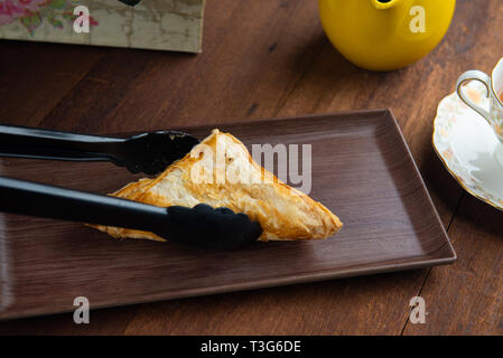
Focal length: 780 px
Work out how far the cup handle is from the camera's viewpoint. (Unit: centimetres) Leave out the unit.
52.2

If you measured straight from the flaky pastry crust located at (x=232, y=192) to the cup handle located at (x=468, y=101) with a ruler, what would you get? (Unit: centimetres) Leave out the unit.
17.3

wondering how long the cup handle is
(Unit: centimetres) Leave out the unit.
3.6

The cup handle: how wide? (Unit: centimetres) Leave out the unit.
2.2

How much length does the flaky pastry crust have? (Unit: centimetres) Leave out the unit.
13.6

